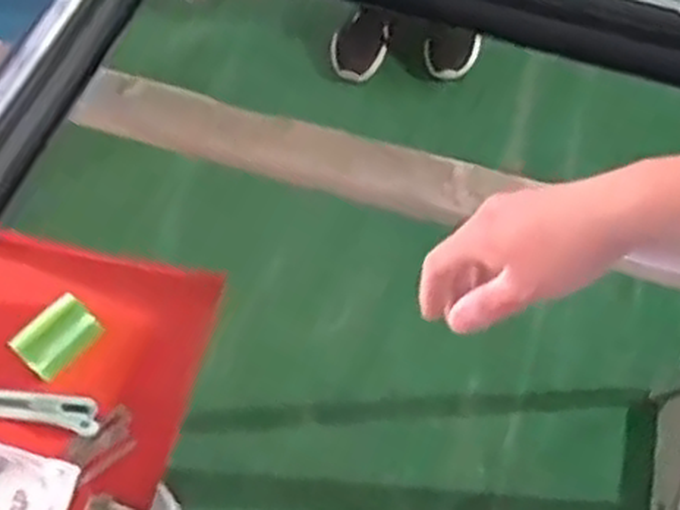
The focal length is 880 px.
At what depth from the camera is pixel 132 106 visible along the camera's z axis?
0.900m

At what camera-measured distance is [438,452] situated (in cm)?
163.8

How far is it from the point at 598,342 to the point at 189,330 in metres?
1.077

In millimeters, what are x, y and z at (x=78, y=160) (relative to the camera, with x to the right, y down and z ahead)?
(-474, -172, 1605)

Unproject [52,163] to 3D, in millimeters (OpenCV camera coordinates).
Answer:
(-517, -165, 1592)

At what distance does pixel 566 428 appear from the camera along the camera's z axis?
1607 mm

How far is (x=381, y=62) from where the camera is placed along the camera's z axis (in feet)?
6.872

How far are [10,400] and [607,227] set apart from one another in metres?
0.748

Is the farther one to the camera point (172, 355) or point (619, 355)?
point (619, 355)

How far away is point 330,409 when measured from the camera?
1.695 meters

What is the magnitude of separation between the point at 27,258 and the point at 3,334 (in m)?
0.098

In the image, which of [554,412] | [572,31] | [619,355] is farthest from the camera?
[619,355]

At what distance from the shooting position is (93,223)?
167.2cm

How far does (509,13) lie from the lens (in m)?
0.919

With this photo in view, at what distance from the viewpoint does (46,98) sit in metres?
0.905

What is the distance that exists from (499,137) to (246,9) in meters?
0.692

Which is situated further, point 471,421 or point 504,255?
point 471,421

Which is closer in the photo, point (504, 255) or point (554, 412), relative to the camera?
point (504, 255)

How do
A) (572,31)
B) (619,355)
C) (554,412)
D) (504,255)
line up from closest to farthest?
(504,255) → (572,31) → (554,412) → (619,355)

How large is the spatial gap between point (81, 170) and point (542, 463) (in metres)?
1.001

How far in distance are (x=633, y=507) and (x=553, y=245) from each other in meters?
1.234

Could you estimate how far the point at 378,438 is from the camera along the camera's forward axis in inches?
65.48

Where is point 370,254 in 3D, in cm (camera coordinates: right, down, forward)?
(6.0, -0.1, 175.0)
